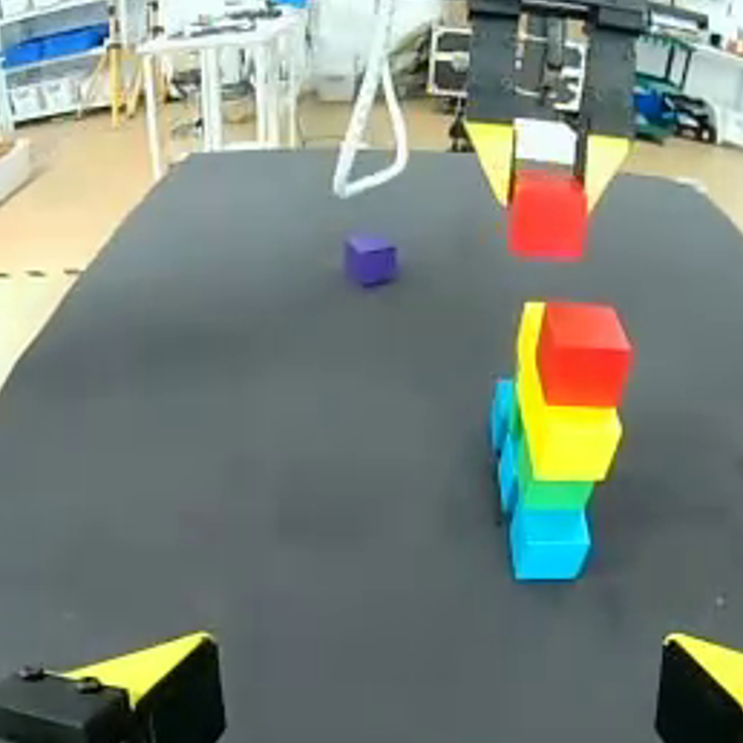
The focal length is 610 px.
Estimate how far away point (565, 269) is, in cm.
51.1
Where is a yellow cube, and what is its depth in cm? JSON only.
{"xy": [568, 439], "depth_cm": 23.8}
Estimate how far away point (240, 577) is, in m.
0.266
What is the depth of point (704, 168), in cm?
335.4
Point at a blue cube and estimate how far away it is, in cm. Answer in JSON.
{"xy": [548, 539], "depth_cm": 26.8}
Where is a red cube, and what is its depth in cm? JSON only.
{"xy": [588, 352], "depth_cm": 22.5}
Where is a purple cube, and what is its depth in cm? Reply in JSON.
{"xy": [370, 257], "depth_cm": 44.4}
